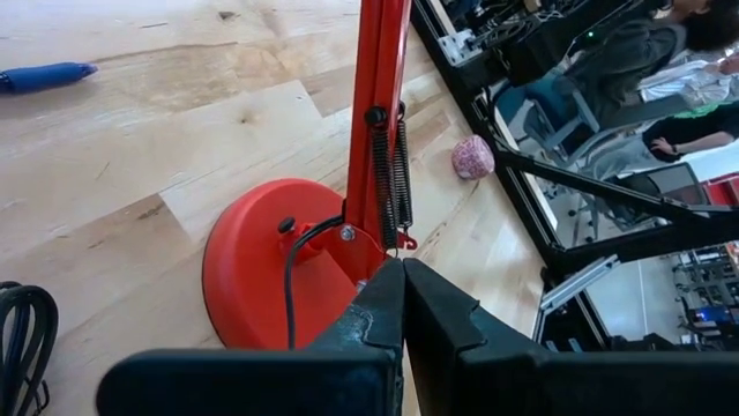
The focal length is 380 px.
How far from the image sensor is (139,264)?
0.22m

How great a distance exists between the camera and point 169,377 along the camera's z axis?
3.4 cm

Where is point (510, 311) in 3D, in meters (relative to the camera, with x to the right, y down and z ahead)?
(0.198, 0.143, 0.531)

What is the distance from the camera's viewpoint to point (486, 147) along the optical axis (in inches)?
21.62

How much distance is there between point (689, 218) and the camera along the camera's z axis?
0.55 meters

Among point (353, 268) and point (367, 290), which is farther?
point (353, 268)

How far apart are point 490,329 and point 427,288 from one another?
0.80 inches

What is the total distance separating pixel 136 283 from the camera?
0.21 meters

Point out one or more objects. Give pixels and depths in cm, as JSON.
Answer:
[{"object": "coiled spring", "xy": [398, 173], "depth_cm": 19.8}, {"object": "blue pen", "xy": [45, 76], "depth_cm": 20.6}]

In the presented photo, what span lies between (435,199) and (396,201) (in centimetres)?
29.1

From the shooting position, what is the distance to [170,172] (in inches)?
9.72

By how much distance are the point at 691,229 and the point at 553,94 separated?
1.88 m

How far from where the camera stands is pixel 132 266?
0.21 m

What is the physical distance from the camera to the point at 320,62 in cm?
40.1

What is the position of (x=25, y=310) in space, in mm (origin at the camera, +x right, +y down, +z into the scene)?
(-158, 45, 170)

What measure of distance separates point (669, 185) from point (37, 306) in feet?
14.99

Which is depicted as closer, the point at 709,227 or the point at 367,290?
the point at 367,290

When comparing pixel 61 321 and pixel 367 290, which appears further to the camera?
pixel 61 321
